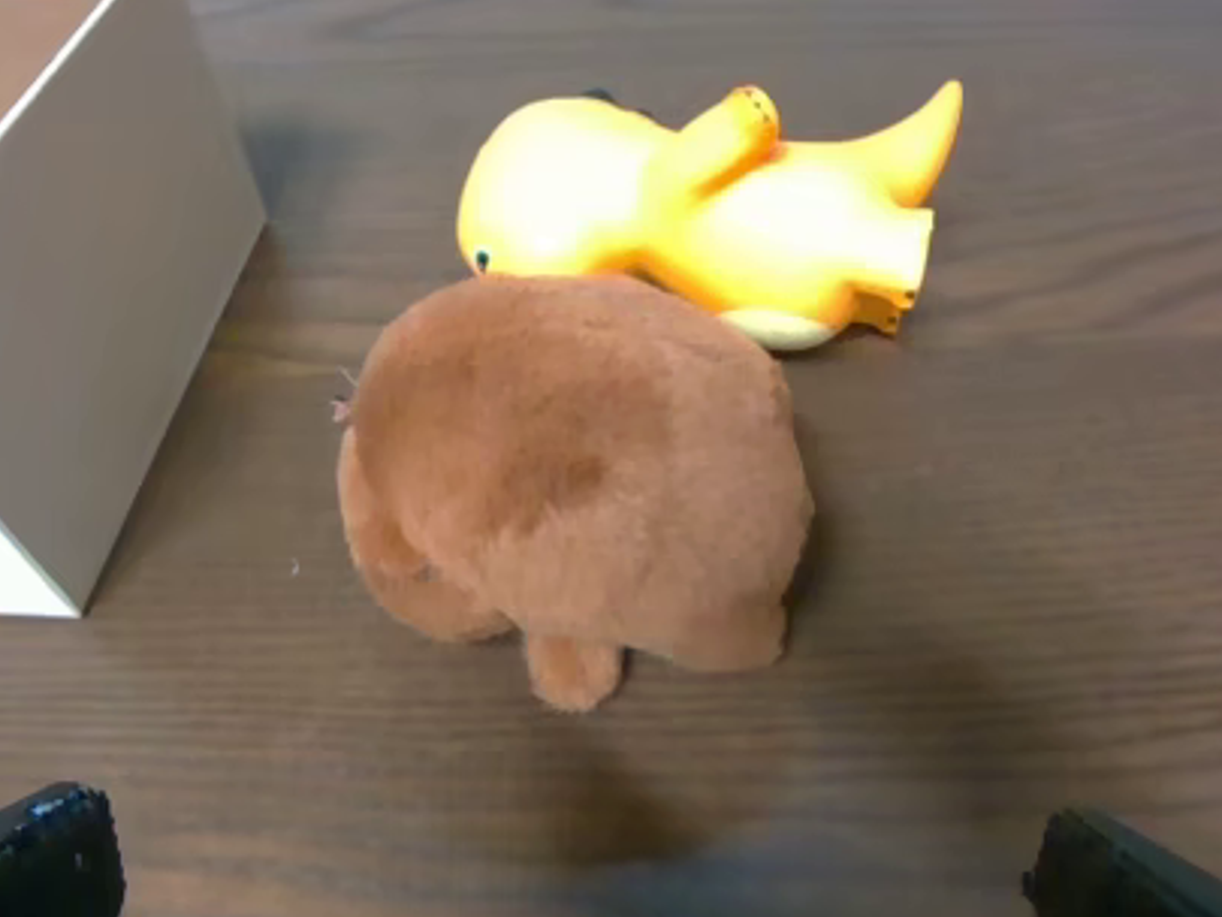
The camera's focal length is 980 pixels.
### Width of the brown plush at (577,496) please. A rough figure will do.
10 cm.

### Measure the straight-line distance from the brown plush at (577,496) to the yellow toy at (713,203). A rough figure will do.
12 cm.

